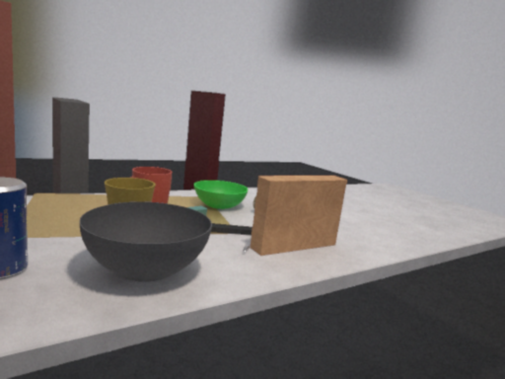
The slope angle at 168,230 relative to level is 56°.
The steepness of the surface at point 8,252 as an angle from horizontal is 90°.
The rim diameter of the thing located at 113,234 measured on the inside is 0.180 m.
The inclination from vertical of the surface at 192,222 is 15°.
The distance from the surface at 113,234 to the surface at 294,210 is 0.306 m.
